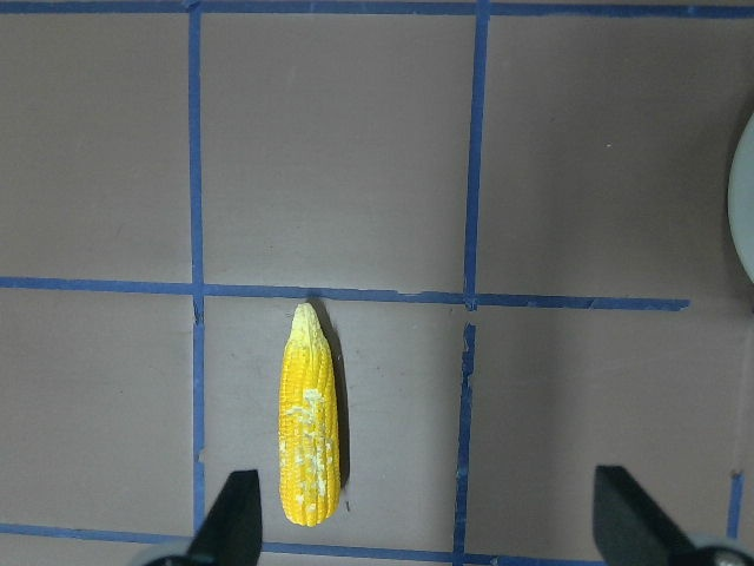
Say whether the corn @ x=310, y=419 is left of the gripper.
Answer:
Yes.
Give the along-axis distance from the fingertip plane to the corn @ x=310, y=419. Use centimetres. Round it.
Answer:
29 cm.
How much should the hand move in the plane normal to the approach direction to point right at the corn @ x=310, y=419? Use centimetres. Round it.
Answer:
Left by 7 cm; down by 9 cm.
